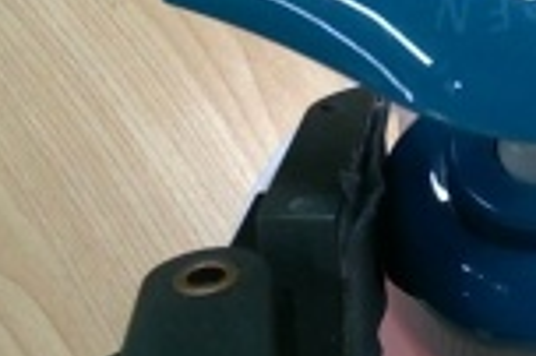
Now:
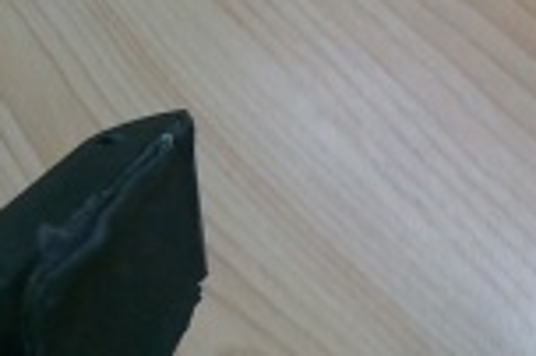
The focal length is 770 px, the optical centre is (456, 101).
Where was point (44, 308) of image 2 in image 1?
on the gripper
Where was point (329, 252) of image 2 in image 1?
out of view
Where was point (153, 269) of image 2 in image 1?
on the gripper
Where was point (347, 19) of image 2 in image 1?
out of view
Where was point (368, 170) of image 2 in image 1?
out of view
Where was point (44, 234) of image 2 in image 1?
on the gripper
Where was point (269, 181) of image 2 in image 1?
out of view
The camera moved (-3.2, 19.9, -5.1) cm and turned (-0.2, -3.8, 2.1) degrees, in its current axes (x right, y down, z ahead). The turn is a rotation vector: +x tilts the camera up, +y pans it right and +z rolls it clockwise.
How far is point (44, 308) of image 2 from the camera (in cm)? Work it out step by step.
Match in image 1: it moves with the camera, so can't triangulate
Depth ≈ 6.1 cm
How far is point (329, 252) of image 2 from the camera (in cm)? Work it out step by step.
Match in image 1: out of view, so can't triangulate
Depth ≈ 18.8 cm
